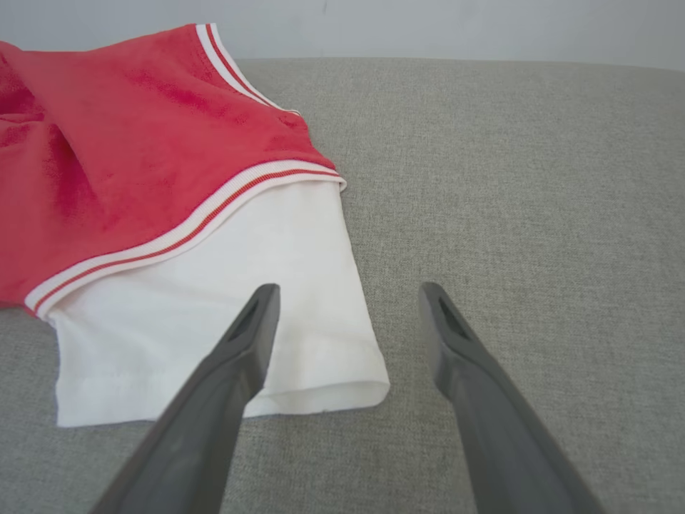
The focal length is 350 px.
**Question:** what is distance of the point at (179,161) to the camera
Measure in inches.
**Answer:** 7.6 inches or so.

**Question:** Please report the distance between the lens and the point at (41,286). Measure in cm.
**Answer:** It's 15.5 centimetres away.

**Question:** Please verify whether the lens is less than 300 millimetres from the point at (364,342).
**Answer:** Yes

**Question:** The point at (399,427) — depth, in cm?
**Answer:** It's about 12.7 centimetres away.

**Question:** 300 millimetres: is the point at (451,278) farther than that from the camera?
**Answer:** No

